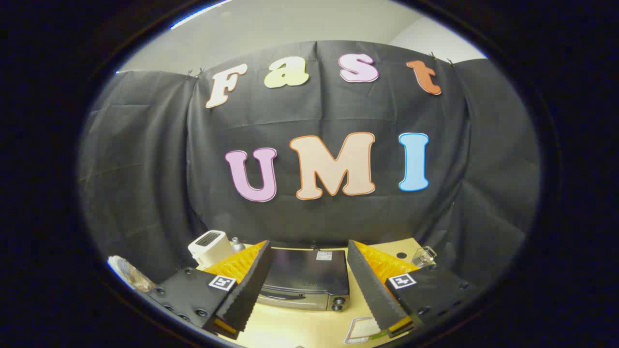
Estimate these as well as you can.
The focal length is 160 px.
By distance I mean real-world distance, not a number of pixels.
pixel x=427, y=203 to pixel x=303, y=224 straight line: 66.4 centimeters
pixel x=303, y=224 depth value: 75.9 centimeters
pixel x=335, y=211 distance from pixel x=206, y=209: 77.3 centimeters
depth of pixel x=427, y=203: 67.0 centimeters
range to pixel x=335, y=211: 72.4 centimeters
pixel x=371, y=259 depth: 10.4 centimeters
pixel x=206, y=209 camera depth: 80.8 centimeters
